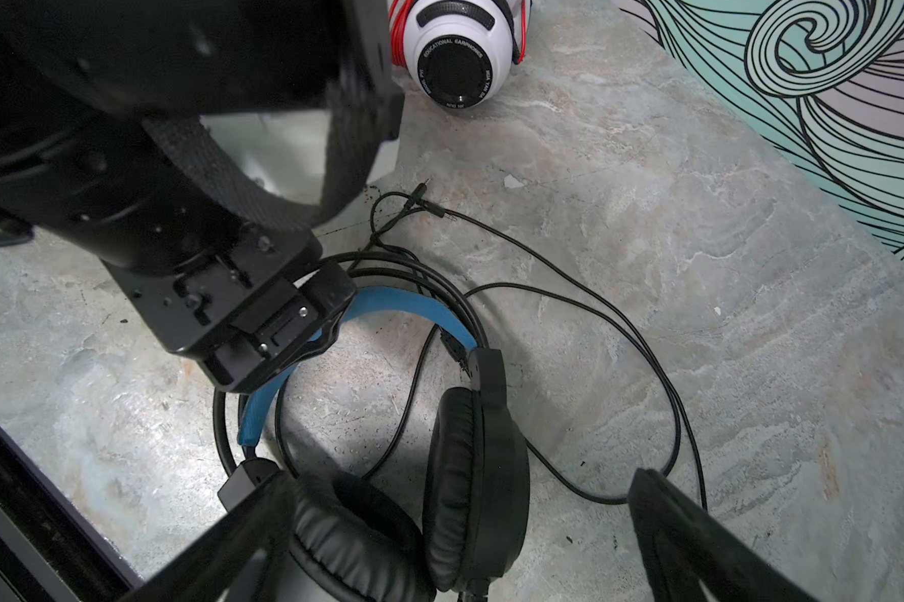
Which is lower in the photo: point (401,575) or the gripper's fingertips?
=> Point (401,575).
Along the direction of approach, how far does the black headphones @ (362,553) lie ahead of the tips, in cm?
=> 3.8 cm.
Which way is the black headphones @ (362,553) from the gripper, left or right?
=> Left.
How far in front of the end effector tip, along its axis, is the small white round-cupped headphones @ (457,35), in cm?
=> 27.0 cm.
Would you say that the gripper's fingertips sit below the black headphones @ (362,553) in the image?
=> No.
